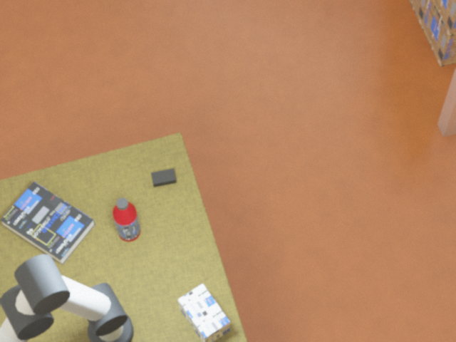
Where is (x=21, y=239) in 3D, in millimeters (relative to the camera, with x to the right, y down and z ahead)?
(-568, 189, 2775)

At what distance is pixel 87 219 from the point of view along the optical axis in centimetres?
276.5

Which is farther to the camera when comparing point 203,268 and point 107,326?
point 203,268

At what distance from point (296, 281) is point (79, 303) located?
128.4cm

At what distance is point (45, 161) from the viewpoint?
12.079 feet

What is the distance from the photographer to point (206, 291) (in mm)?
2621

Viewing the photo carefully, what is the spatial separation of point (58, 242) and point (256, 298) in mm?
913

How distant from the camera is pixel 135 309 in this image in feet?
8.773

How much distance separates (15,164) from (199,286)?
130.0cm

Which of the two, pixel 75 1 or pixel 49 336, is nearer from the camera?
pixel 49 336

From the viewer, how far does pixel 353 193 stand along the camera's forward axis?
359.7 cm

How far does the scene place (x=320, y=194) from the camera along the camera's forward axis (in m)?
3.599

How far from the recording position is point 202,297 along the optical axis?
2.614 m

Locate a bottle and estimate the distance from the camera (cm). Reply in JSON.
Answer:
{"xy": [126, 220], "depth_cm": 265.2}

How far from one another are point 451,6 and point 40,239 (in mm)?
1717

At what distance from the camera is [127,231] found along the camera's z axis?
270.3 centimetres

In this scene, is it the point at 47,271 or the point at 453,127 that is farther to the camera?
the point at 453,127

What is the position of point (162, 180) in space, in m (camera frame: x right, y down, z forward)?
(-0.182, 0.027, 2.828)

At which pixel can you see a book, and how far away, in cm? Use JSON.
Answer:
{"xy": [48, 222], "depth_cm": 276.3}
